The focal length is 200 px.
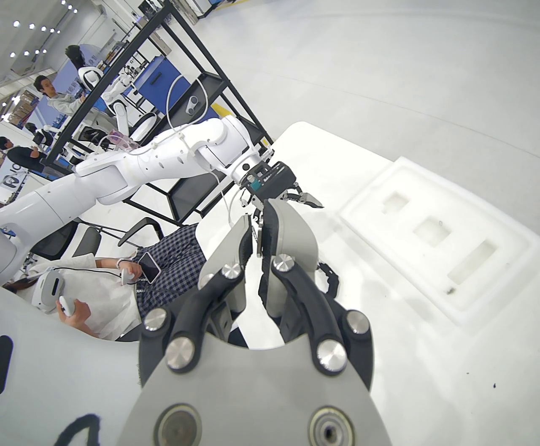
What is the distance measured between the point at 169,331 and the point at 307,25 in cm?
331.3

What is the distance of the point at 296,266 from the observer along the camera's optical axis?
8.6cm

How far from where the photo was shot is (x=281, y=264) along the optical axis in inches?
3.44

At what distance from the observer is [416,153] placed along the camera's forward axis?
108.6cm

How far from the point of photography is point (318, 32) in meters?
2.119

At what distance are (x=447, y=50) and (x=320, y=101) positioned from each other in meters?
0.928

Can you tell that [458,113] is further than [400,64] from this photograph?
No

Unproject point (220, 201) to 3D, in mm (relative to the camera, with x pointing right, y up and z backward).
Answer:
(-170, 52, -805)

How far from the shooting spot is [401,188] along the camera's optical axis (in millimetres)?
444

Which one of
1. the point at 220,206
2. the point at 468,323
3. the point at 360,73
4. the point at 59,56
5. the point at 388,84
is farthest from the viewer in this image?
the point at 59,56

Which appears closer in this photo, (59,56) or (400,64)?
(400,64)

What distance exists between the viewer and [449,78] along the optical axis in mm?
1144

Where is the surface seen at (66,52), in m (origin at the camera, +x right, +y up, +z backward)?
(-2.612, 2.168, -2.389)

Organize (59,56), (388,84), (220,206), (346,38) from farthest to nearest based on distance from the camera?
(59,56)
(346,38)
(388,84)
(220,206)

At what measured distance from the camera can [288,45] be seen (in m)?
2.337

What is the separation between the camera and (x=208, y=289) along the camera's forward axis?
78mm

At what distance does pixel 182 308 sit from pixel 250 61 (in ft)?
11.185

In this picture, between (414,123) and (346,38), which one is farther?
(346,38)

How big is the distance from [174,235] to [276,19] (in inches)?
146.14

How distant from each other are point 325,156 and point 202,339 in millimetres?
643

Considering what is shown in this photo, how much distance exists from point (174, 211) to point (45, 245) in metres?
1.422

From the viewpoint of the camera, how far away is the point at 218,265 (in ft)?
0.300

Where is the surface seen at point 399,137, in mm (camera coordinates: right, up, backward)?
(831, 473, -1179)
